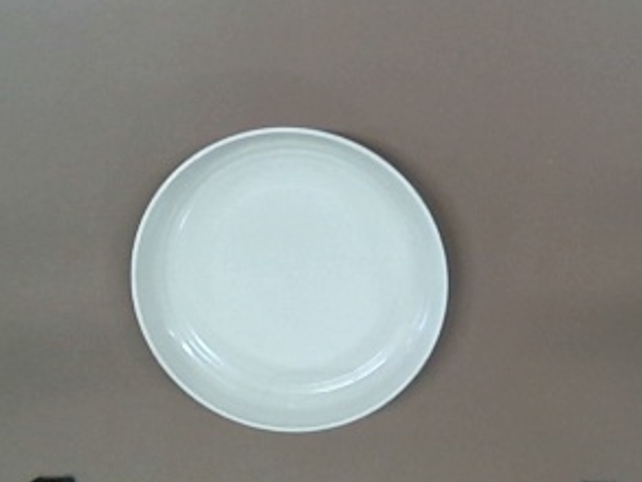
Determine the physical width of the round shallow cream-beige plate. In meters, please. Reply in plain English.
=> Probably around 0.201 m.
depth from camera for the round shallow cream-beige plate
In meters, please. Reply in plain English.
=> It's roughly 0.551 m from the lens.
